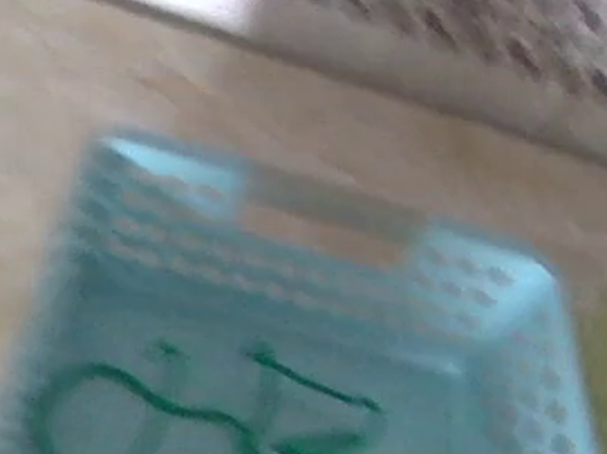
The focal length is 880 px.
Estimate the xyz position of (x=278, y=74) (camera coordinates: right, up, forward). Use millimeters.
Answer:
(-15, 95, 544)

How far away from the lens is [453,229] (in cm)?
38.1

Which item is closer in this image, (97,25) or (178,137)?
(178,137)

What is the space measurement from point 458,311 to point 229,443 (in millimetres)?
120

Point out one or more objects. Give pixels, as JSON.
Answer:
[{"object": "green cable", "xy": [243, 432]}]

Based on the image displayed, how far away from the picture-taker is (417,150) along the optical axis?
54.3 cm

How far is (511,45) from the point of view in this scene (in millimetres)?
560

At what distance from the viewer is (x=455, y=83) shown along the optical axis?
0.581 metres

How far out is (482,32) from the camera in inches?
21.81

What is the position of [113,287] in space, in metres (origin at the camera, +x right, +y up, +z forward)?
(-0.085, -0.027, 0.393)

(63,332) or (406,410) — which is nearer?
(63,332)

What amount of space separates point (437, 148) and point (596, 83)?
119 mm

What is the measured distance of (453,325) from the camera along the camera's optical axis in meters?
0.414

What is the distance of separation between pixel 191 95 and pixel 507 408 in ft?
0.802

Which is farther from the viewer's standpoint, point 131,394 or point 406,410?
point 406,410

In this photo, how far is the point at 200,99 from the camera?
1.651ft

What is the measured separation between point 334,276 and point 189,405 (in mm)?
85

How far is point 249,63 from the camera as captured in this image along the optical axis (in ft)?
1.772
